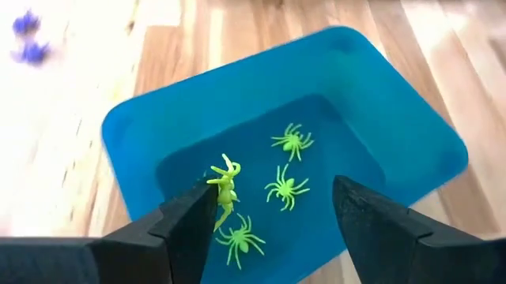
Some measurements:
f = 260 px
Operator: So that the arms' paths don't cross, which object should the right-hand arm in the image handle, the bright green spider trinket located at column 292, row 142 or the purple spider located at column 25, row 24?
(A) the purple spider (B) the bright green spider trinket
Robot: B
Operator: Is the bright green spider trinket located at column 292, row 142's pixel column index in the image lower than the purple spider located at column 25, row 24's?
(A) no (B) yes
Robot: A
